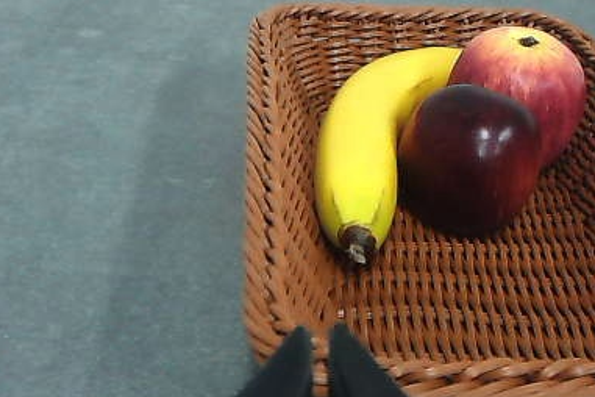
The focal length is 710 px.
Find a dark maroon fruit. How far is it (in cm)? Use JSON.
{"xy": [469, 157], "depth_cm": 30.1}
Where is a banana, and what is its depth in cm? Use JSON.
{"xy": [364, 135], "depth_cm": 31.9}
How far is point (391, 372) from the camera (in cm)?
18.7
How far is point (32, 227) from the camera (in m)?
0.329
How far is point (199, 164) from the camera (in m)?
0.384
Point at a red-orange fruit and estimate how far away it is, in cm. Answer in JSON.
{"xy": [527, 77], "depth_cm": 33.7}
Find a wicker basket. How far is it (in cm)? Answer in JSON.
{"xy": [280, 193], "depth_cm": 25.2}
